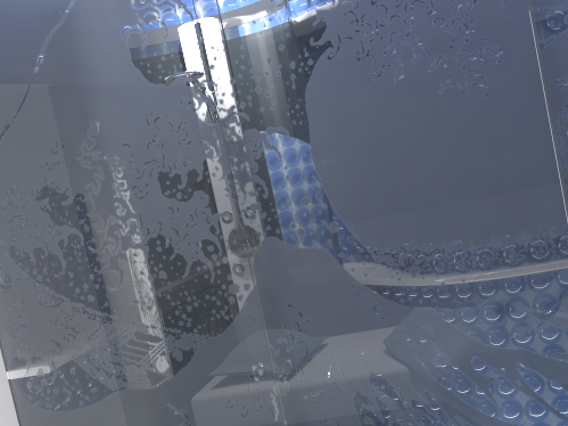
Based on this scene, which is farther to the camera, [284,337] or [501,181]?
[284,337]

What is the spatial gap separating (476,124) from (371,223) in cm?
47

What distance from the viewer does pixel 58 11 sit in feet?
11.7

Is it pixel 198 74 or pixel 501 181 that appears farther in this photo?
pixel 198 74

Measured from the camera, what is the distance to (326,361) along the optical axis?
3.47 m

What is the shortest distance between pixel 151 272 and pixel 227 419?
23.3 inches

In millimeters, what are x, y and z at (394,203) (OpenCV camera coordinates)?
(366, -31, 3351)

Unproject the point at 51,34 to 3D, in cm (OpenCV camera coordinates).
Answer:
(-82, -63, 358)

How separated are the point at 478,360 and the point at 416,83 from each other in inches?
36.9

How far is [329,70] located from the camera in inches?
132

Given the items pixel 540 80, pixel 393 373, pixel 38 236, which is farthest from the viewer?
pixel 38 236

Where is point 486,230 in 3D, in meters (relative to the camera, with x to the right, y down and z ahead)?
(0.66, 0.06, 3.29)

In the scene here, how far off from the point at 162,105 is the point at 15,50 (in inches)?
22.8

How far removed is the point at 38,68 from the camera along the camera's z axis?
3607 mm

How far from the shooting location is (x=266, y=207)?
11.3ft

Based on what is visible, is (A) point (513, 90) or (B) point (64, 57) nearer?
(A) point (513, 90)

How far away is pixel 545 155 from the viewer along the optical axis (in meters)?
3.22

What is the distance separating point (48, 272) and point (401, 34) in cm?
153

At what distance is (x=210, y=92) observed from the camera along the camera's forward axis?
3.47m

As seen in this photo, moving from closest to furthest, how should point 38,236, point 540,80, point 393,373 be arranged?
point 540,80 < point 393,373 < point 38,236

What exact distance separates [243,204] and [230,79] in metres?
0.43

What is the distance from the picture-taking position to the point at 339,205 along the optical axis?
339 centimetres

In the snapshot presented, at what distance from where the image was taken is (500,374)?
10.9 feet
